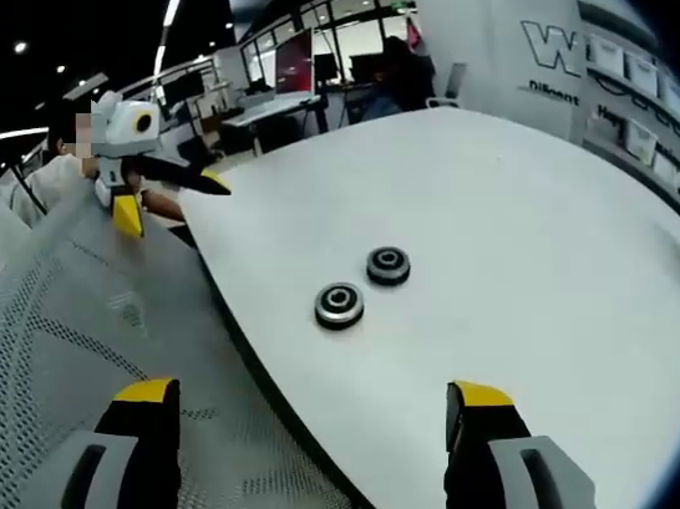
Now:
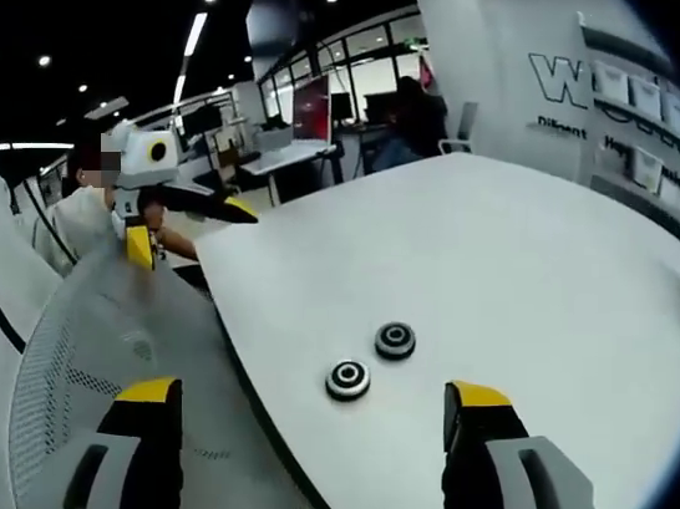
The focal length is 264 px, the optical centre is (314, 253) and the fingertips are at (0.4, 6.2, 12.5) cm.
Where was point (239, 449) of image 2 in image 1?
[229, 404]
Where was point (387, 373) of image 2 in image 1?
[381, 299]
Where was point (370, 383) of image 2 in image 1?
[363, 308]
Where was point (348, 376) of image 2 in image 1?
[338, 301]
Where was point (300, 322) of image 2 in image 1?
[287, 255]
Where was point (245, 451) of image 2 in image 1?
[235, 404]
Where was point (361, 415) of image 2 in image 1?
[355, 342]
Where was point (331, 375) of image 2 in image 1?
[321, 300]
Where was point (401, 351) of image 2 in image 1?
[395, 275]
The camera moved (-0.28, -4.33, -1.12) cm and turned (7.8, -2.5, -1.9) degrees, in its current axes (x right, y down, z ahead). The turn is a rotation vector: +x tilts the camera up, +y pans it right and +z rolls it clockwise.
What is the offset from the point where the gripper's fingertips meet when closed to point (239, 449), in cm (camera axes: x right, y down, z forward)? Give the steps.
Match in image 1: (229, 404)
Lens distortion: too large to triangulate
Depth ≈ 18.0 cm
Right of the camera ≈ -6.6 cm
Down from the camera ≈ 17.4 cm
Offset = (right, down, depth) - fingertips = (-6.6, 17.4, 18.0) - (0.4, 6.2, 12.5) = (-7.0, 11.2, 5.5) cm
Would the fingertips close on that exact spot? no
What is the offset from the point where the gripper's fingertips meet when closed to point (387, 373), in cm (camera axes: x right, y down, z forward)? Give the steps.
Match in image 1: (381, 299)
Lens distortion: too large to triangulate
Depth ≈ 23.9 cm
Right of the camera ≈ 7.4 cm
Down from the camera ≈ 12.1 cm
Offset = (right, down, depth) - fingertips = (7.4, 12.1, 23.9) - (0.4, 6.2, 12.5) = (7.0, 5.9, 11.4) cm
Would the fingertips close on that exact spot? no
